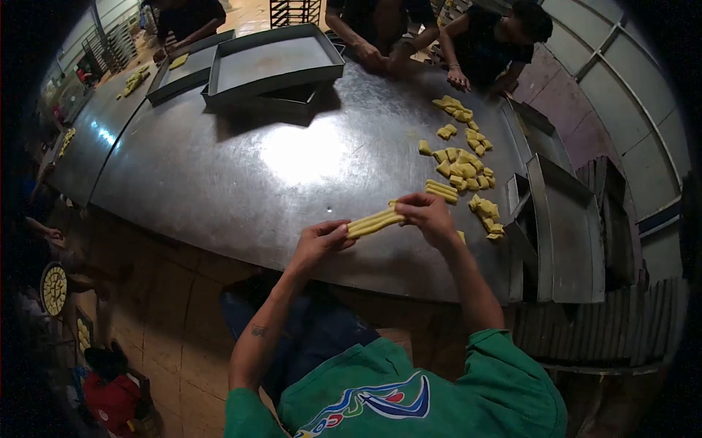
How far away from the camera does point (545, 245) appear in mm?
398

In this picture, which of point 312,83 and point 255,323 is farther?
point 312,83

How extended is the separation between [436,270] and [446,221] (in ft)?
0.62

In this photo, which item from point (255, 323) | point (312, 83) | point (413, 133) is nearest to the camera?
point (255, 323)

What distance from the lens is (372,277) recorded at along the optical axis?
1.586 ft

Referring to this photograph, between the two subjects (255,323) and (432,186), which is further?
(432,186)

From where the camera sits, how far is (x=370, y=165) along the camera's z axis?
22.61 inches

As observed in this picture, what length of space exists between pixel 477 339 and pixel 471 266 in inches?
5.03

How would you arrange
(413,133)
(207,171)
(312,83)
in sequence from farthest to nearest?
(413,133)
(312,83)
(207,171)

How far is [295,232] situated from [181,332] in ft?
5.10

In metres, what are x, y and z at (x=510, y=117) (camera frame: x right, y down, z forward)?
(0.733, -0.522, 0.779)

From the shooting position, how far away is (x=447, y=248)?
366mm

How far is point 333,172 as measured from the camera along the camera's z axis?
55.2 cm

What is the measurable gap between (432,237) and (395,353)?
263mm

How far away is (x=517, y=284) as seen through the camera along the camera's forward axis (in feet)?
1.60

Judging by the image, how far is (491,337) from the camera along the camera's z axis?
11.49 inches

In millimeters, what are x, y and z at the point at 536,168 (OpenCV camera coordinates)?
(498, -163, 454)

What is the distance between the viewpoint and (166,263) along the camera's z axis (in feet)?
3.72

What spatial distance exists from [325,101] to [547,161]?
68.8cm

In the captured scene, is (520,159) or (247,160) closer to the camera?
(247,160)

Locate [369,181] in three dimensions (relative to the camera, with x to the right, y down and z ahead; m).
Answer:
(0.037, -0.115, 0.558)

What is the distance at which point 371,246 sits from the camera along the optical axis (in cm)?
50.5

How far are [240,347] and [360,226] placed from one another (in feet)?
1.03
